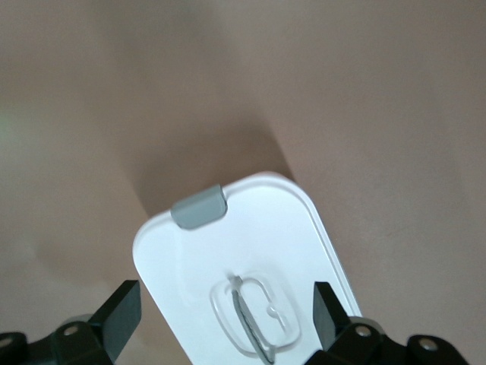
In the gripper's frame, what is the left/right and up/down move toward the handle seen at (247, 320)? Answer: The gripper should go 0.012 m to the right and 0.118 m down.
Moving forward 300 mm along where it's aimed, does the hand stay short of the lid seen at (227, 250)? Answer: no
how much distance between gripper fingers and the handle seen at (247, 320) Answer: 0.217 m from the fingertips.
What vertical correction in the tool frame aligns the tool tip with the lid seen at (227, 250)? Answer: For the arm to point straight at the lid seen at (227, 250), its up/down shift in the gripper frame is 0.029 m down.
